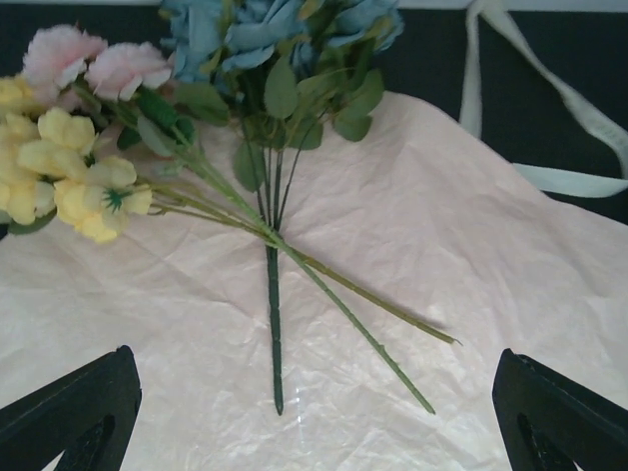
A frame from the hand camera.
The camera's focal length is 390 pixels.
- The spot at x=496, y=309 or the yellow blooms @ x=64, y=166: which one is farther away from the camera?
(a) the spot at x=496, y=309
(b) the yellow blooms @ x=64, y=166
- a
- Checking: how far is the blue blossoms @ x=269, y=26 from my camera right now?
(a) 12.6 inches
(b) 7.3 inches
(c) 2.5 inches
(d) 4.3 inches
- a
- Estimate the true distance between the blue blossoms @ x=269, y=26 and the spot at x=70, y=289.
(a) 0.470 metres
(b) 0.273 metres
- b
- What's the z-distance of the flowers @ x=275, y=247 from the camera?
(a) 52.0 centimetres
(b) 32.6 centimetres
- b
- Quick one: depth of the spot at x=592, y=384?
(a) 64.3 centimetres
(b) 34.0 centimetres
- b
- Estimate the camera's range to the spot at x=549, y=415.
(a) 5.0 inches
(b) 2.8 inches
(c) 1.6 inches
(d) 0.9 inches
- b
